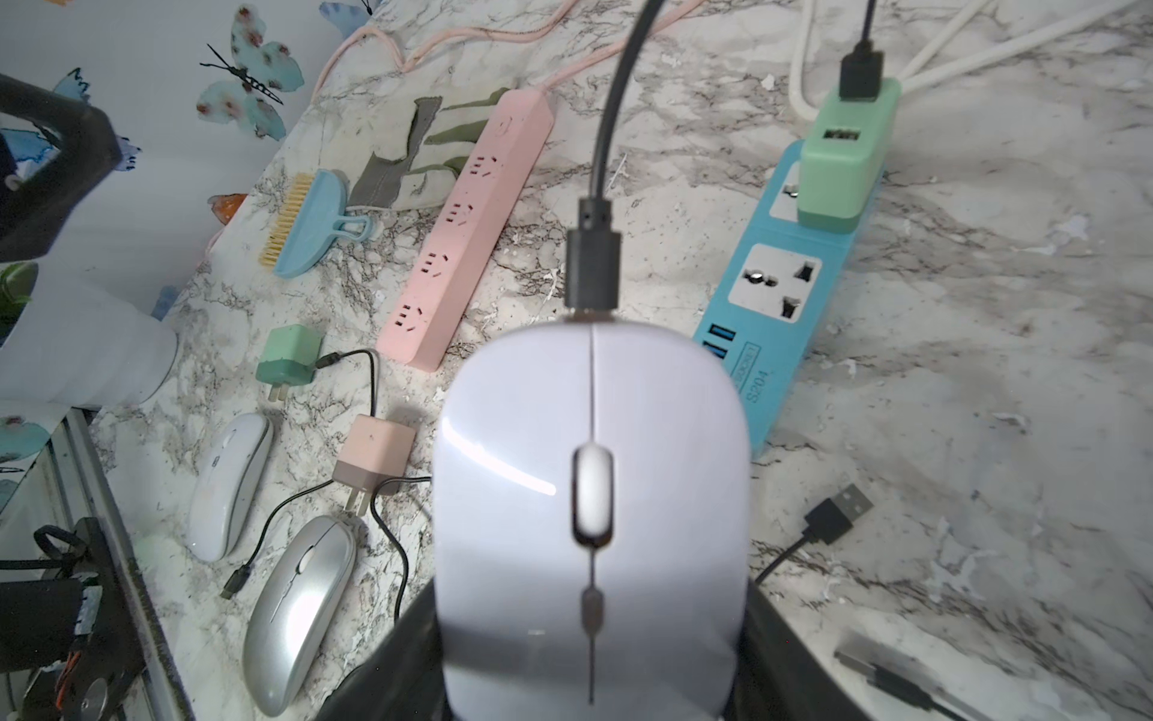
Q1. If the photo were rotated 360 degrees, which side would the white mouse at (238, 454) end up on, right or left?
A1. left

Q2. If pixel rows were numbered from the bottom of the photo upward, which of the pink power strip or the white mouse would sit on a higher-numbered row?
A2. the pink power strip

Q3. Measuring each object's horizontal distance from the right edge of the image, which is closer, the pink power strip or the white mouse?
A3. the pink power strip

Q4. If the image were displayed upside down on a monitor, which of the white mouse or the pink power strip would a viewer see further down the screen?
A4. the pink power strip

